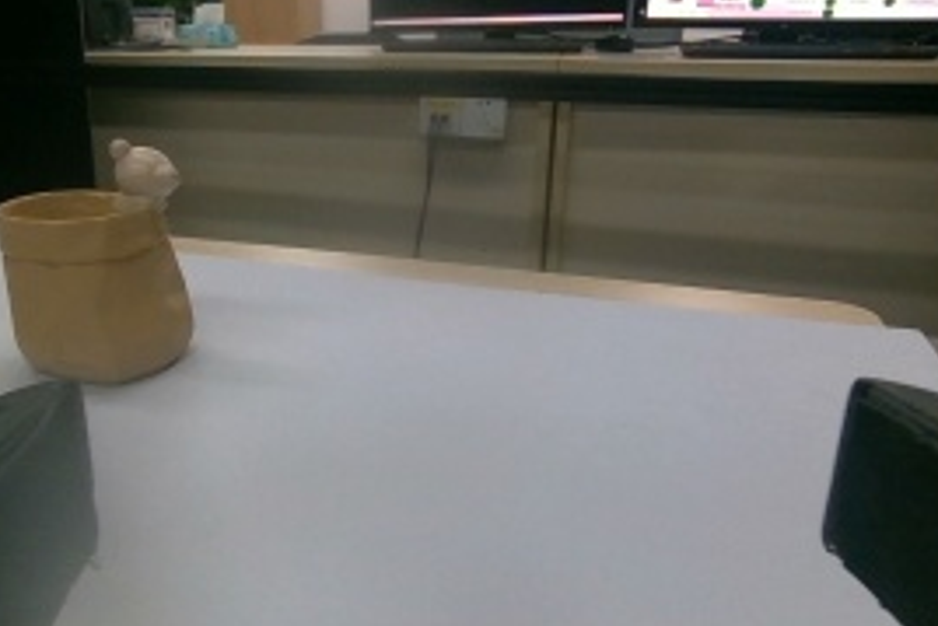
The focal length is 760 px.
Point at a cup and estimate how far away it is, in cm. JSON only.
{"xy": [96, 288], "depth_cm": 33.4}
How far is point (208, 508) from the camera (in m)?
0.266
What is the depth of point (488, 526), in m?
0.255
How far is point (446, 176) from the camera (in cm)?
154.8
